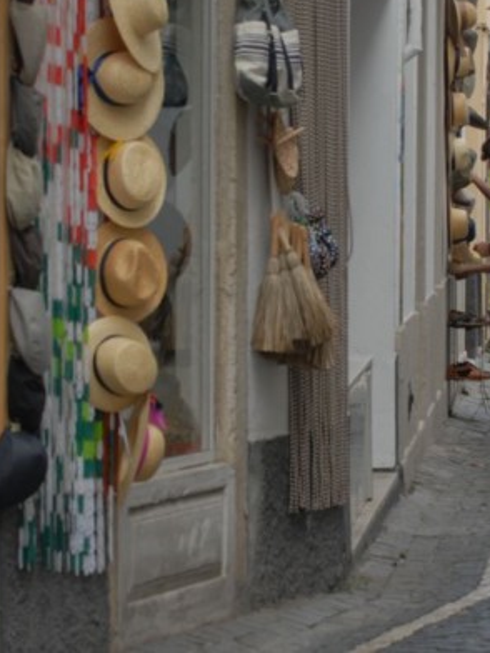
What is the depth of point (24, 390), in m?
13.006
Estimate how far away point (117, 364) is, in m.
14.024
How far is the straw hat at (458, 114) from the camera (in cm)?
2948.3
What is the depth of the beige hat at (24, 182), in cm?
1283.3
